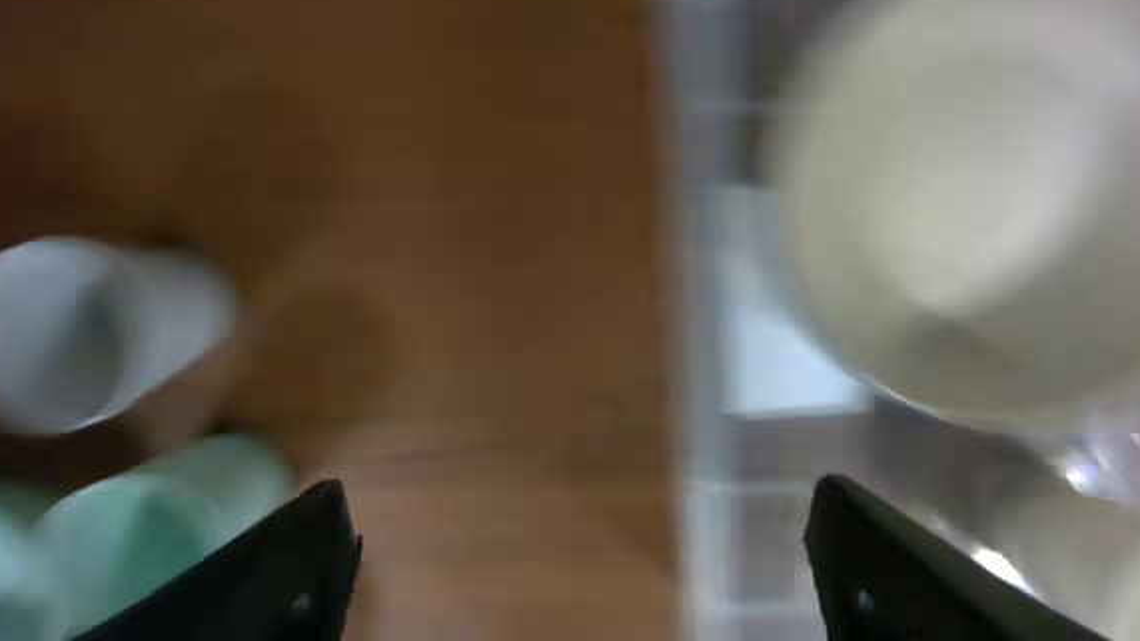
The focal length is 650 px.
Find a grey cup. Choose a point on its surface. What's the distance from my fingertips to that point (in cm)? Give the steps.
Where the fingertips would meet: at (582, 512), depth ≈ 9.5 cm
Grey cup: at (68, 330), depth ≈ 31.3 cm
Ahead = object depth − fingertip depth = 31.3 − 9.5 = 21.8 cm
Right of the fingertips ≈ -25.3 cm
Down from the fingertips ≈ -1.1 cm
Straight-line distance = √(ahead² + right² + down²) = √(21.8² + (-25.3)² + (-1.1)²) = 33.4 cm
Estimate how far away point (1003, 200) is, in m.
0.317
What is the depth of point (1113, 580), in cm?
27.9
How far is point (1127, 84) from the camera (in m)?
0.282
